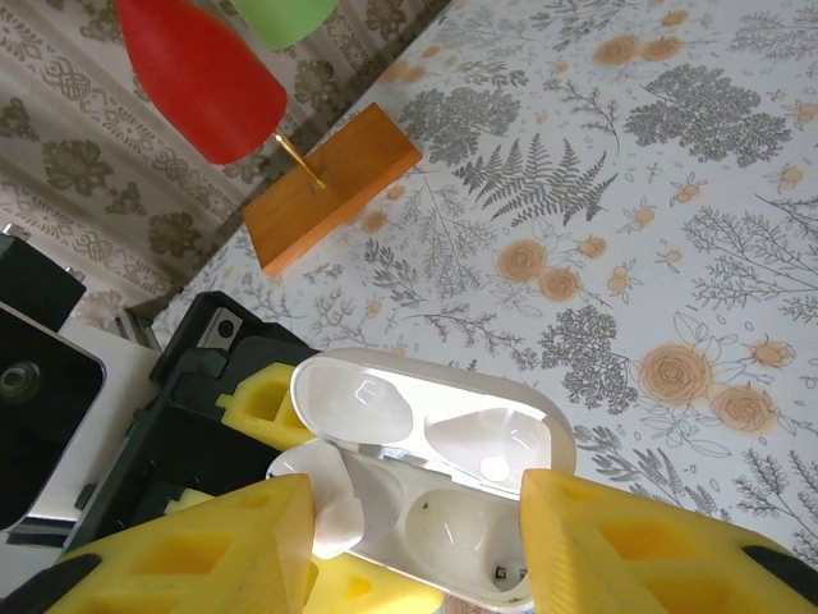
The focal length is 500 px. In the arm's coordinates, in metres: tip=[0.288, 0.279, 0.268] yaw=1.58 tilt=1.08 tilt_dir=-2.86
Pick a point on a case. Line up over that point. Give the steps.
Case: at (422, 505)
Spot straight below the gripper: (432, 502)
Gap right in the picture ~ -0.002 m
Gap up in the picture ~ 0.000 m
Picture right, in the arm's axes = (cos(yaw), sin(yaw)) = (cos(1.58), sin(1.58)) = (-0.009, 1.000)
Picture up, in the arm's axes = (-sin(yaw), cos(yaw)) = (-1.000, -0.009)
Move = gap right * picture right + gap up * picture up = -0.002 * (-0.009, 1.000) + 0.000 * (-1.000, -0.009) = (0.000, -0.002) m
Goal = tip + move = (0.288, 0.279) + (0.000, -0.002) = (0.288, 0.277) m
Length of the move = sqrt(0.000**2 + (-0.002)**2) = 0.002 m
Lined up before the move (within 0.02 m)? 0.002 < 0.02, so yes
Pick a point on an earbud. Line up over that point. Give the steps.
Earbud: at (320, 499)
Spot straight below the gripper: (432, 502)
Gap right in the picture ~ -0.019 m
Gap up in the picture ~ 0.001 m
Picture right, in the arm's axes = (cos(yaw), sin(yaw)) = (cos(1.58), sin(1.58)) = (-0.009, 1.000)
Picture up, in the arm's axes = (-sin(yaw), cos(yaw)) = (-1.000, -0.009)
Move = gap right * picture right + gap up * picture up = -0.019 * (-0.009, 1.000) + 0.001 * (-1.000, -0.009) = (-0.001, -0.019) m
Goal = tip + move = (0.288, 0.279) + (-0.001, -0.019) = (0.287, 0.260) m
Length of the move = sqrt((-0.001)**2 + (-0.019)**2) = 0.019 m
Lined up before the move (within 0.02 m)? 0.019 < 0.02, so yes
